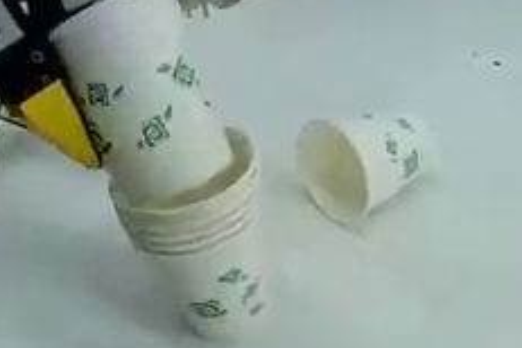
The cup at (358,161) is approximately 63 millimetres in width.
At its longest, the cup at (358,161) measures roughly 98 millimetres.
